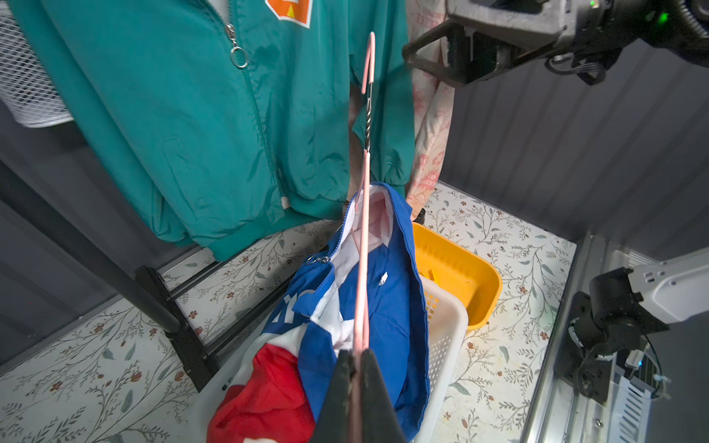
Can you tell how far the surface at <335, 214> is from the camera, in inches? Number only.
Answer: 19.7
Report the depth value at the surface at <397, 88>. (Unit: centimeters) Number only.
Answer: 37.2
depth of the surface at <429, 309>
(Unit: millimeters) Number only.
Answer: 437
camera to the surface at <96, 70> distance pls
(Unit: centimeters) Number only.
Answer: 26.4
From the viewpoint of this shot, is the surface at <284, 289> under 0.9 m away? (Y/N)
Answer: Y
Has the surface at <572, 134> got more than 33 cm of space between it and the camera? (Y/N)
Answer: Y
